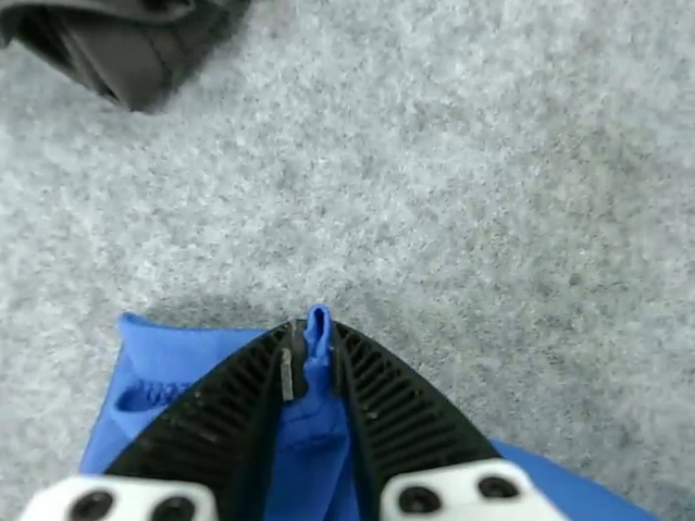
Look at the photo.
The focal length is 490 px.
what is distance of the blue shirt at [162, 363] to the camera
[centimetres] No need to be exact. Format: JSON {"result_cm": 12}
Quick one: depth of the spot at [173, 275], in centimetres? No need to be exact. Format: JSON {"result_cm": 13}
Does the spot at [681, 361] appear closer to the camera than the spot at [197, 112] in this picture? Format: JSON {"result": false}
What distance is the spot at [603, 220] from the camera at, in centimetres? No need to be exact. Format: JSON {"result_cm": 14}
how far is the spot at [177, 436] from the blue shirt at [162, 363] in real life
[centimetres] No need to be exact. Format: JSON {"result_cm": 4}
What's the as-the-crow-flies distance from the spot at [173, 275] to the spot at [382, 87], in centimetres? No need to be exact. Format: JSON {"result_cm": 8}
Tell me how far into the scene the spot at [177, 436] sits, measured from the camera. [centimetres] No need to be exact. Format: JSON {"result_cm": 9}
